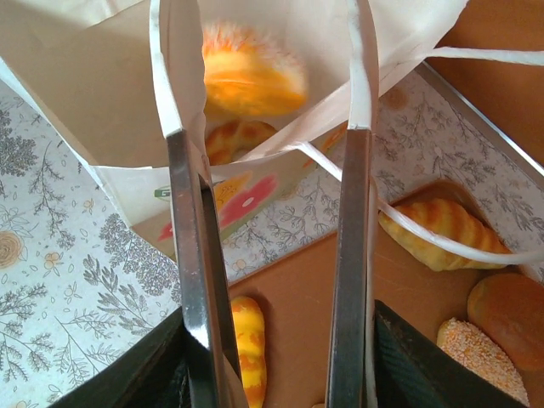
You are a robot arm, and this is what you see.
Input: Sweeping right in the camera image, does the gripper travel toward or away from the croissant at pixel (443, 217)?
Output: toward
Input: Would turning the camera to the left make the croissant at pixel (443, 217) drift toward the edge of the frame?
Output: yes
